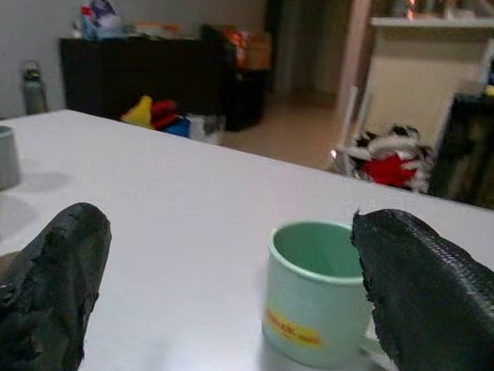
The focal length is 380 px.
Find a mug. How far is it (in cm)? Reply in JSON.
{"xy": [320, 294], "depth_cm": 23.3}
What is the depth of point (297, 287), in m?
0.240
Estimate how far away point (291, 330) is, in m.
0.258
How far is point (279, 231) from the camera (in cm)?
28.5
